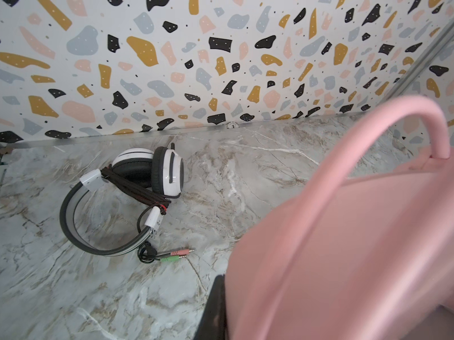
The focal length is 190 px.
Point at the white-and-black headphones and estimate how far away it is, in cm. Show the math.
Position in the image: (140, 169)
Edge pixels: (106, 167), (148, 237)
Apparent size = sqrt((148 - 106)^2 + (237 - 167)^2) = 82 px
Physical size: about 14.4 cm
Distance from the camera = focal length * physical size / apparent size = 190 * 14.4 / 82 = 33.4 cm
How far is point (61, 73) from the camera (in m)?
0.371
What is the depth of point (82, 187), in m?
0.349
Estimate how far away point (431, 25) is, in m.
0.536
